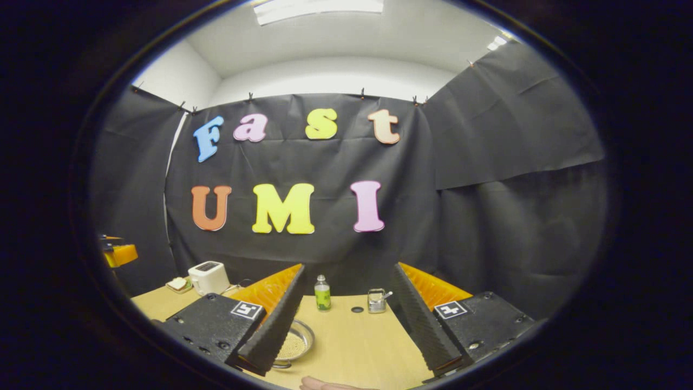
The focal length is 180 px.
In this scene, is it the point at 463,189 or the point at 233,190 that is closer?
the point at 463,189

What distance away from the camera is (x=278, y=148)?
965mm

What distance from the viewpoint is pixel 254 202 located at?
90.4 cm

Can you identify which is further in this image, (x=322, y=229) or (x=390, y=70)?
(x=390, y=70)

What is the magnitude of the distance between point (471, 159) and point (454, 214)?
344 millimetres

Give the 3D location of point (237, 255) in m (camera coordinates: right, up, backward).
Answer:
(-0.668, -0.382, -0.848)

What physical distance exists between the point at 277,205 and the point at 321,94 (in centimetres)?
92.4

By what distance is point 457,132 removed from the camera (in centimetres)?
77.6

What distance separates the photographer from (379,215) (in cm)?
97.2

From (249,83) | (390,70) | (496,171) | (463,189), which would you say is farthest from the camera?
(390,70)

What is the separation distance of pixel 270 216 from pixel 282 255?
0.855 ft

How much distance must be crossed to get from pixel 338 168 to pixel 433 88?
1.422 metres

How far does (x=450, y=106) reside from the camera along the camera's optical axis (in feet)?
2.603

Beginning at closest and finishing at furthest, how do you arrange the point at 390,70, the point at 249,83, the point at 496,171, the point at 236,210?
1. the point at 496,171
2. the point at 236,210
3. the point at 249,83
4. the point at 390,70

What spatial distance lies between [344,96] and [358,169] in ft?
2.181

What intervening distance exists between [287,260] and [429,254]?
2.730ft

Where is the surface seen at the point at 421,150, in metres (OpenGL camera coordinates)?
(0.474, 0.356, -1.019)

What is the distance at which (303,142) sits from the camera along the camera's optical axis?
988mm

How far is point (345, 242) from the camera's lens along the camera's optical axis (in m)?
0.939

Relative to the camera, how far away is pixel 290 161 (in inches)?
37.95

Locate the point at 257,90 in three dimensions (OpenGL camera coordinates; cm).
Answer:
(-74.1, 100.6, -101.1)

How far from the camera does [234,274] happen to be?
2.708ft
